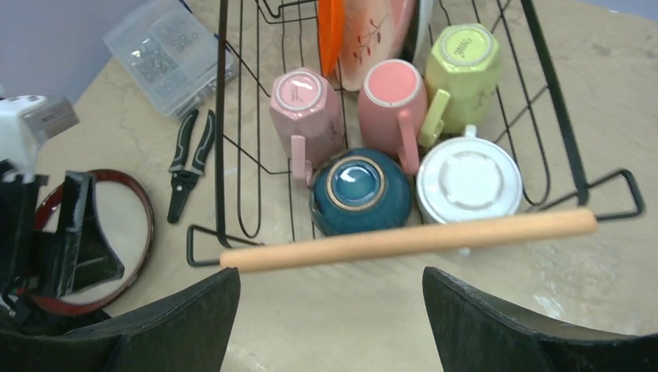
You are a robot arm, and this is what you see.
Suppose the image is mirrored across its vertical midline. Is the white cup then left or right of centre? left
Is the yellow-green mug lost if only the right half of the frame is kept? no
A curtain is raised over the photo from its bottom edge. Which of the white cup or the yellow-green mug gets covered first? the white cup
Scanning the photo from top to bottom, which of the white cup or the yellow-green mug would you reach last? the white cup
